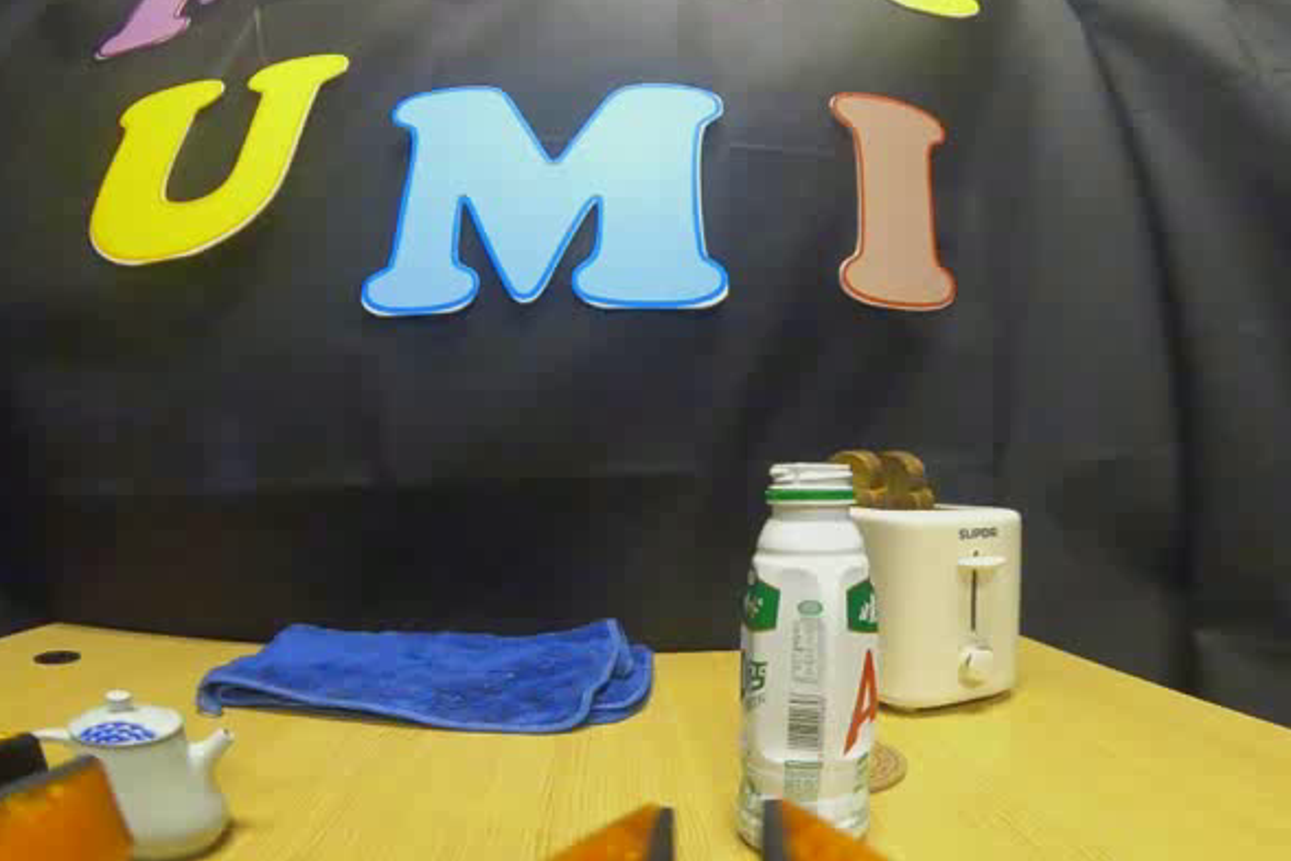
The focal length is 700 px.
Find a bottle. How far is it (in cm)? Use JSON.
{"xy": [805, 597], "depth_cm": 28.3}
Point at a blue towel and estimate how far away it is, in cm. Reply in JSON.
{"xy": [435, 678], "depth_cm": 48.2}
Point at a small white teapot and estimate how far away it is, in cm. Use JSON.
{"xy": [161, 754], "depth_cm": 21.4}
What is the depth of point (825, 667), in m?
0.28
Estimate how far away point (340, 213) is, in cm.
58.1
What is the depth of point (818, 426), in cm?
70.1
